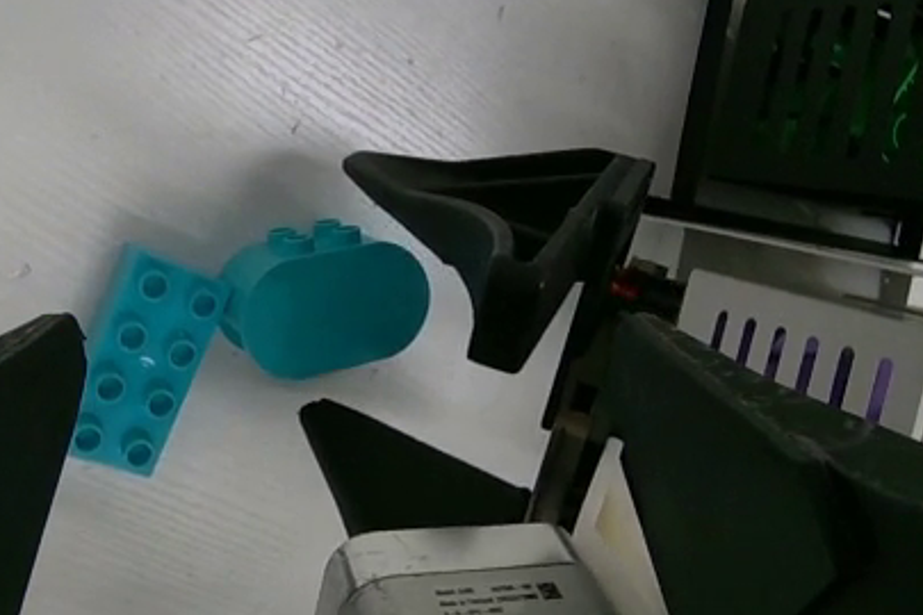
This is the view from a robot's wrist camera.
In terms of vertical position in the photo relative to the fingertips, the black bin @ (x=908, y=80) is further up.
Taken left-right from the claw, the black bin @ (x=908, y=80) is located 16.8 centimetres to the right.
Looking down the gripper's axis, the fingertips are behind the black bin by 12.4 centimetres.
